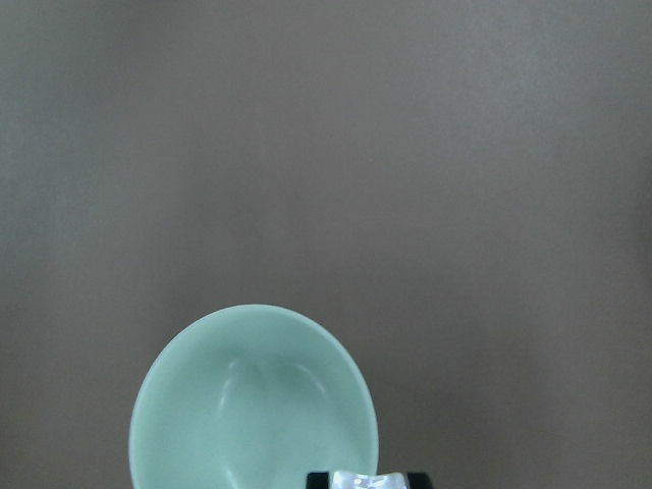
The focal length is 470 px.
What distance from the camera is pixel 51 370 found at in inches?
13.39

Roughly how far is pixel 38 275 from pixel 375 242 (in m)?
0.26

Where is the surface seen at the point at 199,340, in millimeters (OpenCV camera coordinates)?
(-73, 55, 267)

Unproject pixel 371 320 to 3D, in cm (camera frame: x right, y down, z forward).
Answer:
(2.8, 4.9, 29.6)

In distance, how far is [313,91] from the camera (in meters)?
0.35

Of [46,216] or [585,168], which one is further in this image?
[46,216]

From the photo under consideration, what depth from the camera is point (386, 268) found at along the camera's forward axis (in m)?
0.30

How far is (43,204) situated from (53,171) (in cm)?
2.9

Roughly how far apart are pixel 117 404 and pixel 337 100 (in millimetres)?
263

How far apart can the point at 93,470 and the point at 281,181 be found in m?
0.23

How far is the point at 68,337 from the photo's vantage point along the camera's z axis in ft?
1.13

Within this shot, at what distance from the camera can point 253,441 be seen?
0.28 m

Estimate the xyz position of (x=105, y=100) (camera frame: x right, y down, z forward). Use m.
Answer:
(-0.187, -0.121, 0.397)

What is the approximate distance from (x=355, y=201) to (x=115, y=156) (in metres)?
0.20

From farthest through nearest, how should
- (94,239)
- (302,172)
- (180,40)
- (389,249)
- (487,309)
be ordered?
(180,40), (94,239), (302,172), (389,249), (487,309)

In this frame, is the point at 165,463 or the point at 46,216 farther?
the point at 46,216

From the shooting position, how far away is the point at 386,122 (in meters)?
0.33

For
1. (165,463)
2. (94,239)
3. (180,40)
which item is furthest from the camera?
(180,40)

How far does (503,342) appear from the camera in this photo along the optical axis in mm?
275

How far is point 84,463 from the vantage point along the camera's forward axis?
314mm

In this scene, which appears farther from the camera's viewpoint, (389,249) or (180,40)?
(180,40)

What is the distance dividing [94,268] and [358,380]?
233 millimetres

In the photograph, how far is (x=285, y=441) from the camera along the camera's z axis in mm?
279
